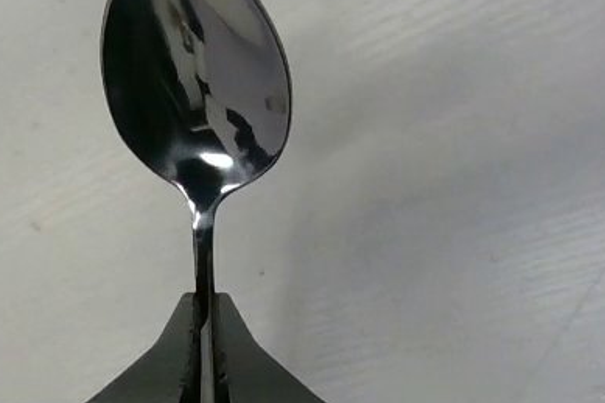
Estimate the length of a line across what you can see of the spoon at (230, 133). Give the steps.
Physical size ≈ 3.3 cm
Opposite edges: (146, 165), (289, 112)
Size in the image = √((289 − 146)² + (165 − 112)²) = 153 px
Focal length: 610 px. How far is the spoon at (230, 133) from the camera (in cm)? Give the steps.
Depth = focal length × physical size ÷ size in the image = 610 × 3.3 ÷ 153 = 13.2 cm
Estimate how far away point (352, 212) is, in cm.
20.5
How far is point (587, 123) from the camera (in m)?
0.18
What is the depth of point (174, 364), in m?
0.10
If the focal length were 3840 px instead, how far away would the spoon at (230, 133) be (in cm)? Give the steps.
Depth = focal length × physical size ÷ size in the image = 3840 × 3.3 ÷ 153 = 82.8 cm
